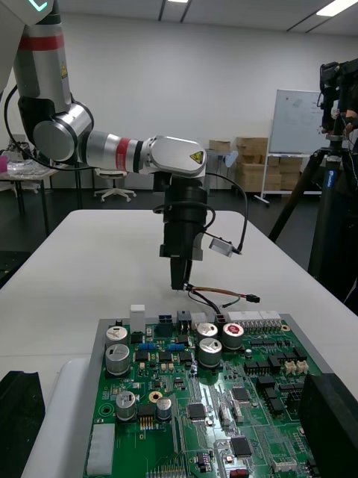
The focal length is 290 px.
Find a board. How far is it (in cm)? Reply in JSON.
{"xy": [177, 447], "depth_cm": 17.1}
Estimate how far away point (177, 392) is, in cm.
20.7
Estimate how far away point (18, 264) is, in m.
2.008
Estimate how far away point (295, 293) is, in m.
0.640
